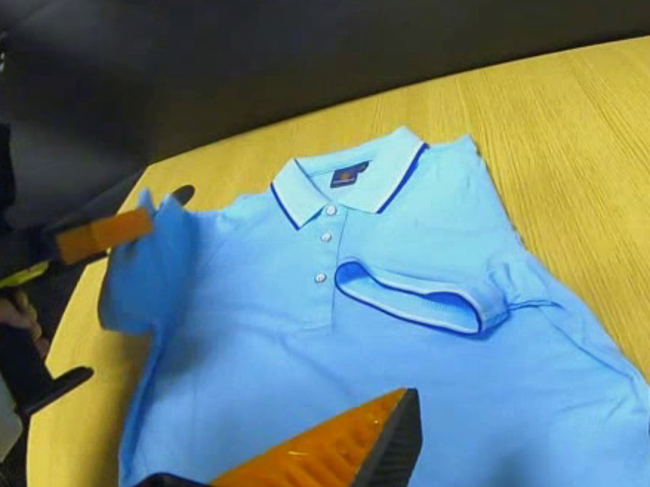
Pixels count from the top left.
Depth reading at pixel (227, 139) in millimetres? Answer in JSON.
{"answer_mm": 683}
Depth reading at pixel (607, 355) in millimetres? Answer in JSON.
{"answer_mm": 233}
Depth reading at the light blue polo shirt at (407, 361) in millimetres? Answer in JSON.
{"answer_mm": 308}
